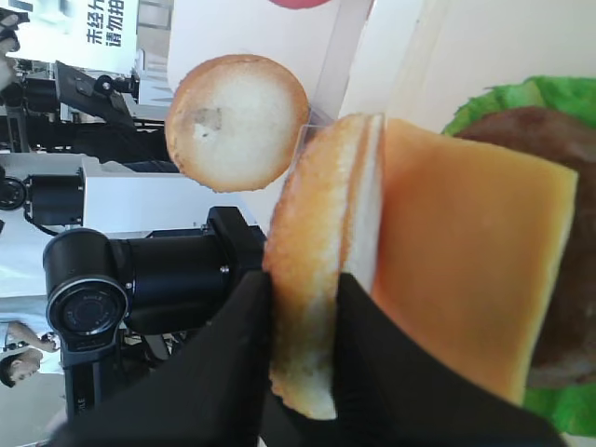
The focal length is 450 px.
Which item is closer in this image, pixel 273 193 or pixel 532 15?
pixel 532 15

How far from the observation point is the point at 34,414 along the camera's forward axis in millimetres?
3317

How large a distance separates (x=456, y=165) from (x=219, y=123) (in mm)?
175

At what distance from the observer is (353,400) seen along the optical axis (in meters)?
0.083

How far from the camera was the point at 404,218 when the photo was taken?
0.568ft

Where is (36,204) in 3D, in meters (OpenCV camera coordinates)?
(-0.514, -0.009, 0.893)

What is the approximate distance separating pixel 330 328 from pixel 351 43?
0.193 metres

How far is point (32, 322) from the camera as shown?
308.8cm

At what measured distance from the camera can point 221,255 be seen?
459 mm

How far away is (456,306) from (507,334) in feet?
0.063

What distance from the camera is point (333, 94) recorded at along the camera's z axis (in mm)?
284

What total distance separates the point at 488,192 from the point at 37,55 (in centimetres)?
291.2

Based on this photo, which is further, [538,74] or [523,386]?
[538,74]

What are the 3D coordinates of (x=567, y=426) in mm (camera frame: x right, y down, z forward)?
(85, 69, 146)

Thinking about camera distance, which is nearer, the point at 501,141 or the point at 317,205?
the point at 317,205

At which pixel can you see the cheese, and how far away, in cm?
(466, 271), 14.8 cm

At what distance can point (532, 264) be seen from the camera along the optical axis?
0.421 ft

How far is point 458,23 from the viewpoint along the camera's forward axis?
0.691 ft
